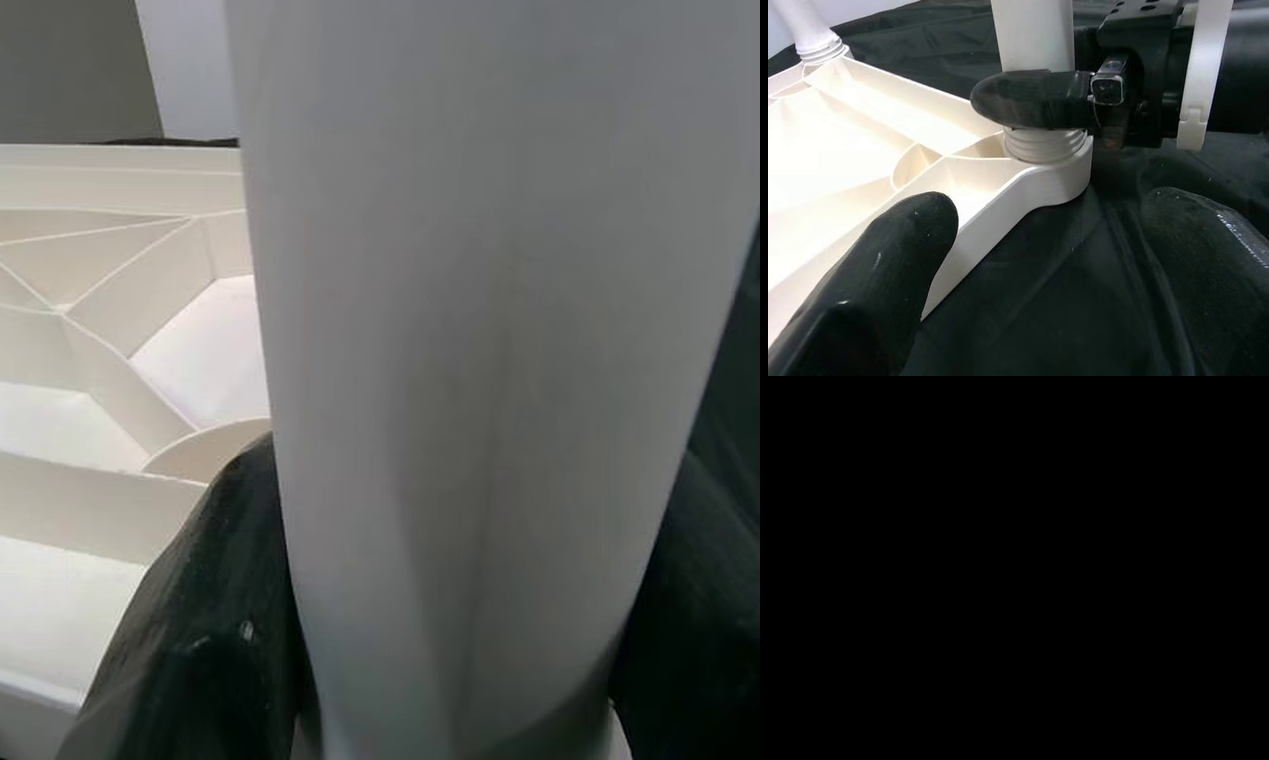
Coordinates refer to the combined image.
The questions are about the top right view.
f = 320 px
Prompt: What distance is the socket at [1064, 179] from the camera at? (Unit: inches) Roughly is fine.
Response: About 7 inches from the camera.

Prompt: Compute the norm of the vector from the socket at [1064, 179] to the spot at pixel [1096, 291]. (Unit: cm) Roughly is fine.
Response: My estimate is 6 centimetres.

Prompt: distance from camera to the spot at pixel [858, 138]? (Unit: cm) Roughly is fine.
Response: It's about 27 centimetres away.

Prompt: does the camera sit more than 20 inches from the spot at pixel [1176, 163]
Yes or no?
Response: No.

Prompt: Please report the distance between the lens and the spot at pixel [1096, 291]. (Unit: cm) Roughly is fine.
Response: Somewhere near 15 centimetres.

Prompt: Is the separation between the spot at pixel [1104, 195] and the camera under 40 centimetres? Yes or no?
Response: Yes.

